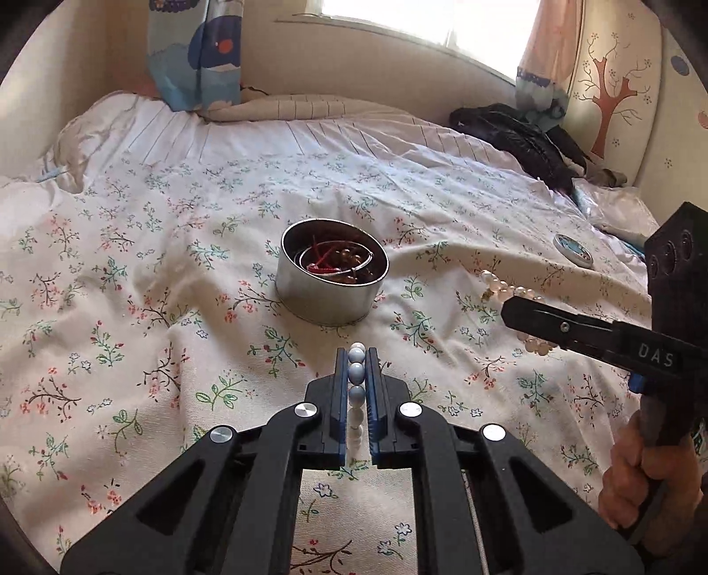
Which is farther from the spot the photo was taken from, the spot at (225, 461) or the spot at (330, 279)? the spot at (330, 279)
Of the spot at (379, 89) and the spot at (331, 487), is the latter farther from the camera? no
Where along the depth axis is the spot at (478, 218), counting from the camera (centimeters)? 39.8 cm
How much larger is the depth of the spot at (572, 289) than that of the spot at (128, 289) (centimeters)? 9.4 cm
